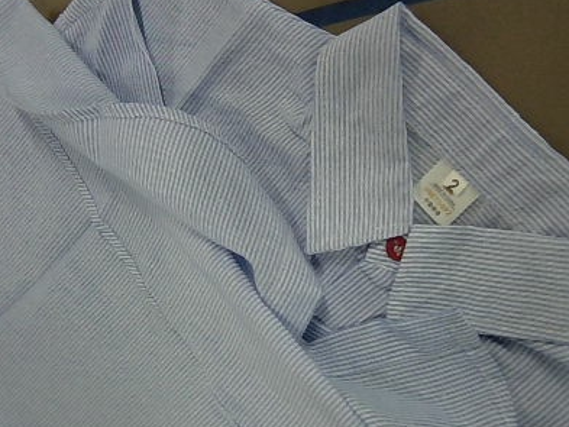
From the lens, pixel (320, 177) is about 0.328 m away.
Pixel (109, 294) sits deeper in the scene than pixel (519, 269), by 0.085 m.
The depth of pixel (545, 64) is 0.305 m.
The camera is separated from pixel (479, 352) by 0.302 m.
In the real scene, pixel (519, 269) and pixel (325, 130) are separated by 0.111 m, point to point.
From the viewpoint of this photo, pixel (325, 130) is 0.328 m away.
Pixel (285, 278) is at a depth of 0.322 m.
